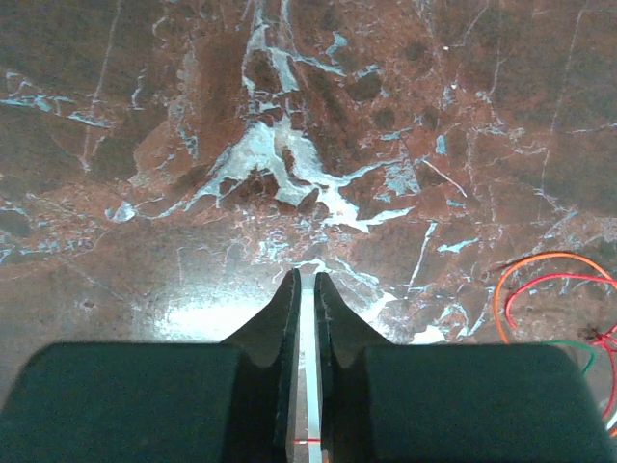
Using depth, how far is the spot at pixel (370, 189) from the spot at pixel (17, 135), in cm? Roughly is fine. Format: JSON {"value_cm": 14}
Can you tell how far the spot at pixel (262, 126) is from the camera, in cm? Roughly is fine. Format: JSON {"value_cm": 16}
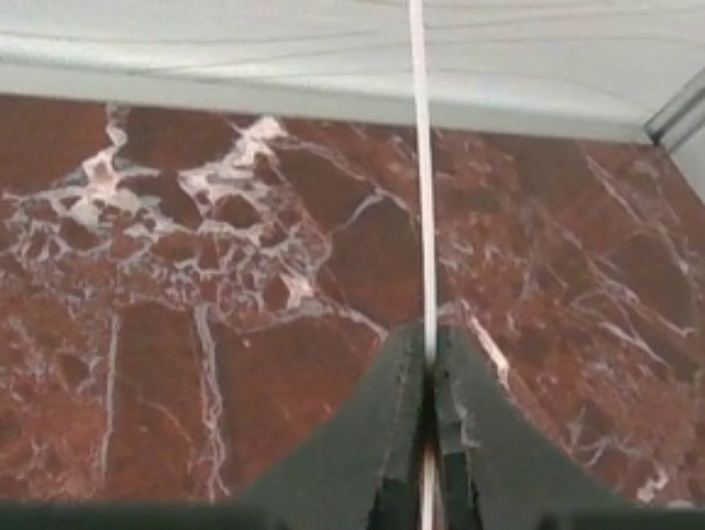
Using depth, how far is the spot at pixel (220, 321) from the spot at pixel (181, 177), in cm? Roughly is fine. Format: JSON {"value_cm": 8}
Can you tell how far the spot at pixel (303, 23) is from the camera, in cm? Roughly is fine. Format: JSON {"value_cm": 51}
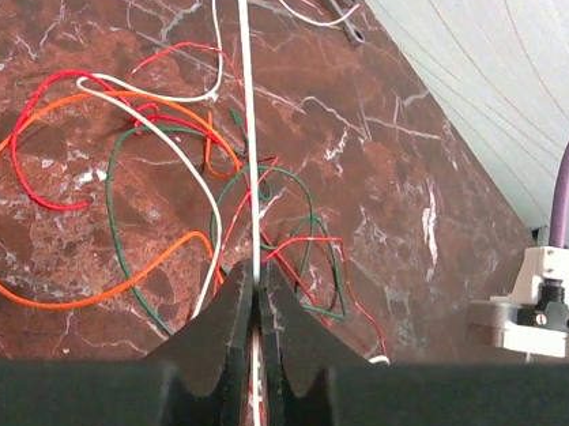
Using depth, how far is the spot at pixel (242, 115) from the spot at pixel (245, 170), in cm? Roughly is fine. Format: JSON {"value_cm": 4}
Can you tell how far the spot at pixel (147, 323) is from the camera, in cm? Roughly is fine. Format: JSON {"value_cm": 22}
